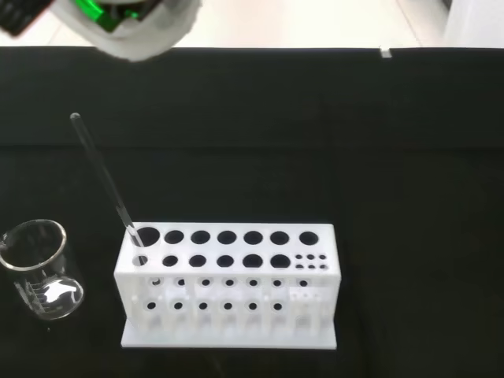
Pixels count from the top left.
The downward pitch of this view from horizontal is 44 deg.
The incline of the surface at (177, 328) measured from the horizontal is 4 deg.
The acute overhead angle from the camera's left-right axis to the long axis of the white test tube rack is 1 deg.
